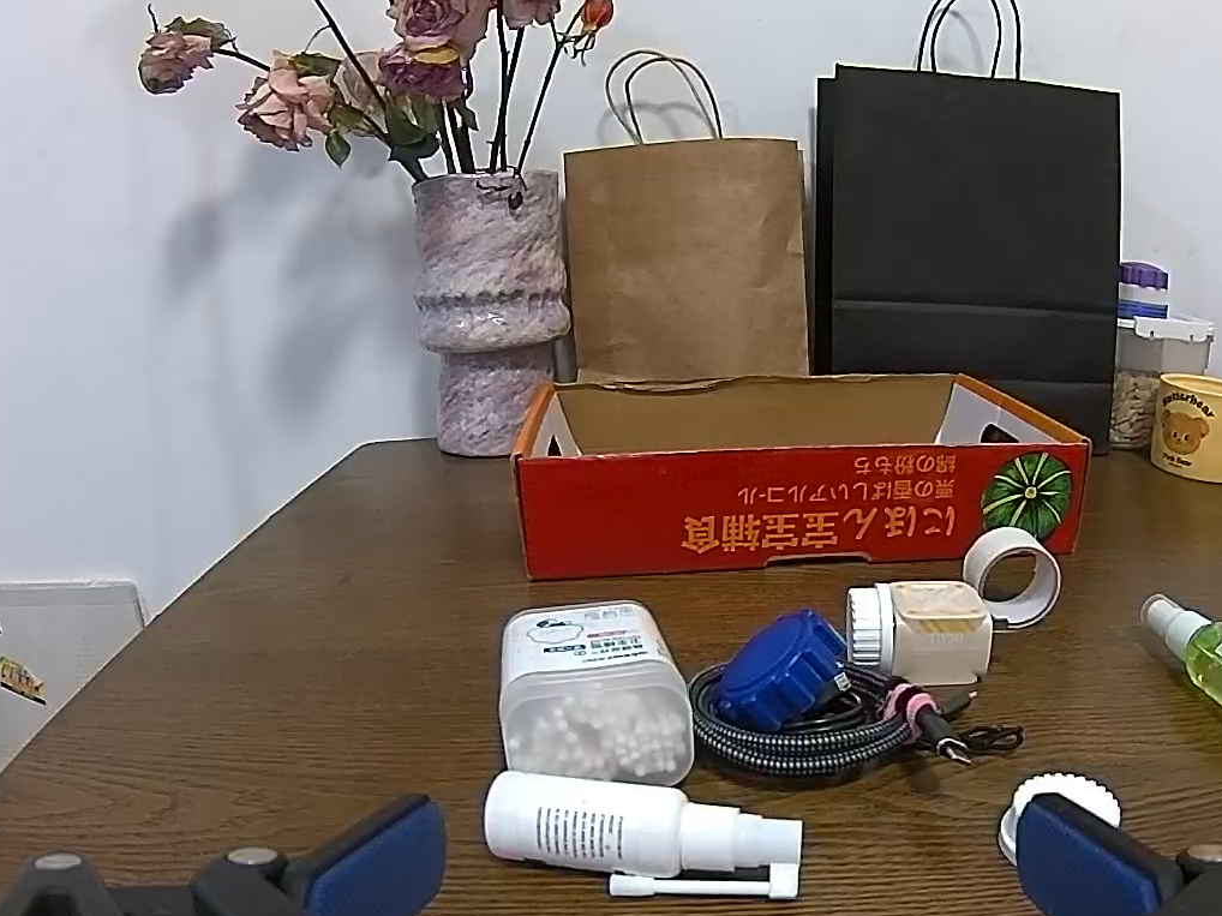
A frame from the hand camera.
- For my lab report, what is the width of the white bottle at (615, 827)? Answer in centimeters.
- Around 2.7 centimeters across.
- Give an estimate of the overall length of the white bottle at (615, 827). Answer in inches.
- I'd put the white bottle at (615, 827) at 3.8 inches.
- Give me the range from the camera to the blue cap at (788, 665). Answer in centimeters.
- Its depth is about 32.0 centimeters.
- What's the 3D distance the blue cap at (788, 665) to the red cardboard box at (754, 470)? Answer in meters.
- 0.180 meters
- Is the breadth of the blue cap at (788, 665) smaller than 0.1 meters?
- Yes.
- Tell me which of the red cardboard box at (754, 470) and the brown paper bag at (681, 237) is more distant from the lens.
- The brown paper bag lies farther out.
